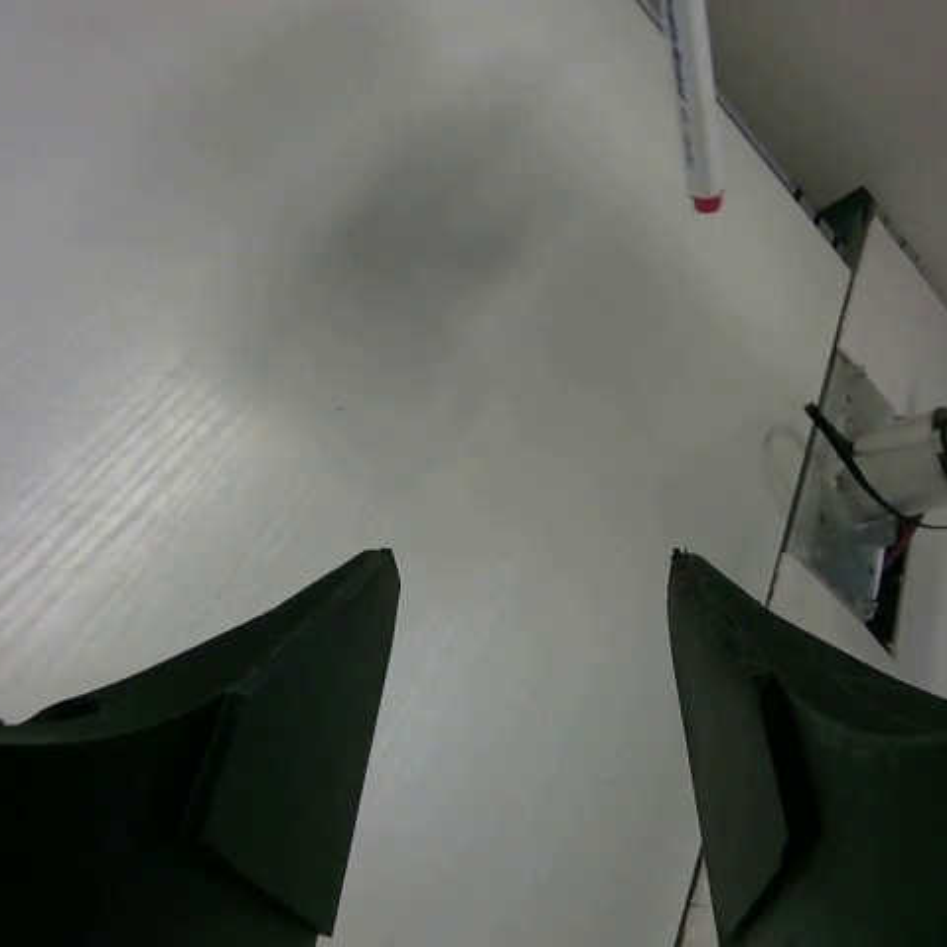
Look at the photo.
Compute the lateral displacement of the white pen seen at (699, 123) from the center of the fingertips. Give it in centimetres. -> 5.3 centimetres right.
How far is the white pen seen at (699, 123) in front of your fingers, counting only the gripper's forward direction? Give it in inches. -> Approx. 6.4 inches.
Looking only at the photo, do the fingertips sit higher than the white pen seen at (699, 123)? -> No.
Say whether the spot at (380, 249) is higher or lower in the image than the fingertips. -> Higher.
